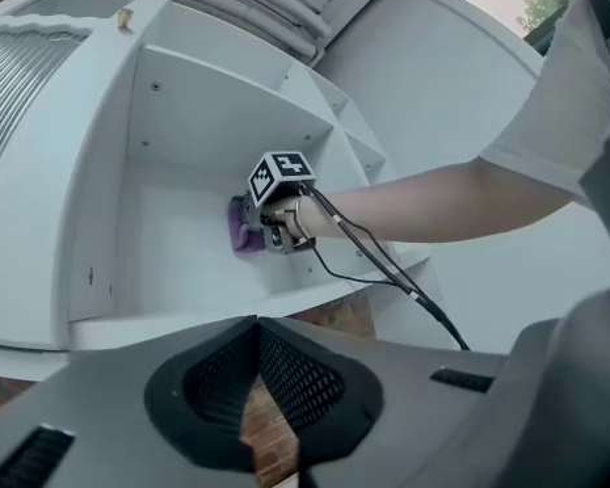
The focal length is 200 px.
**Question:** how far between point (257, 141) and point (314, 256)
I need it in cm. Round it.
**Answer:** 29

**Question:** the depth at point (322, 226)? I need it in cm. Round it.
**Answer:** 28

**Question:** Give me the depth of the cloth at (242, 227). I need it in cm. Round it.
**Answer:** 39

